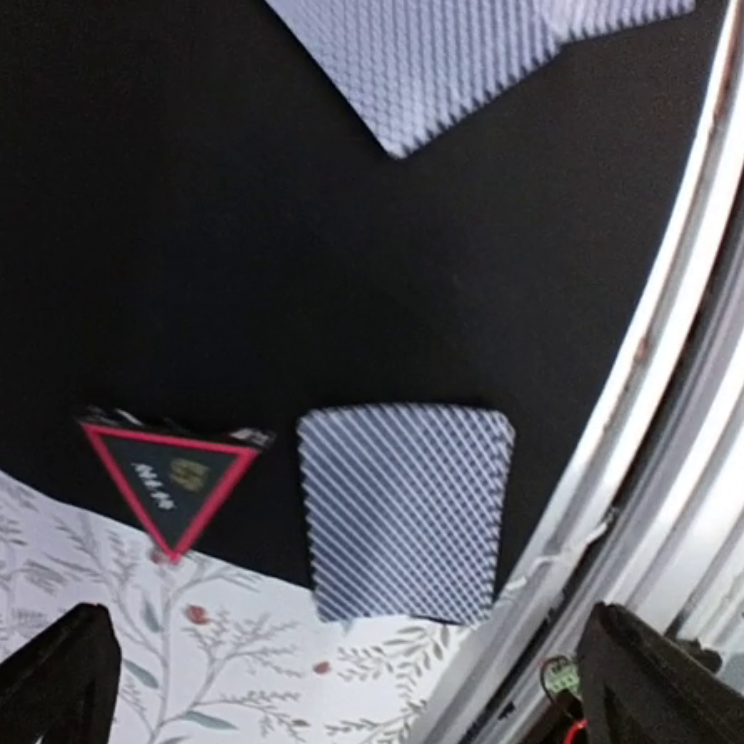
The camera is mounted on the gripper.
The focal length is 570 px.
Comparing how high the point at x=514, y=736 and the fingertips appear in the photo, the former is lower.
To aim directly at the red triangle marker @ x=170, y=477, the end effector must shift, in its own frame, down.
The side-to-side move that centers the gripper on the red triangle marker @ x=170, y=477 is 0.06 m to the left.
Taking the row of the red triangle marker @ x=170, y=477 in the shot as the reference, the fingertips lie below it.
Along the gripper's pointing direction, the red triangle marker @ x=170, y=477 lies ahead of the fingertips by 0.08 m.
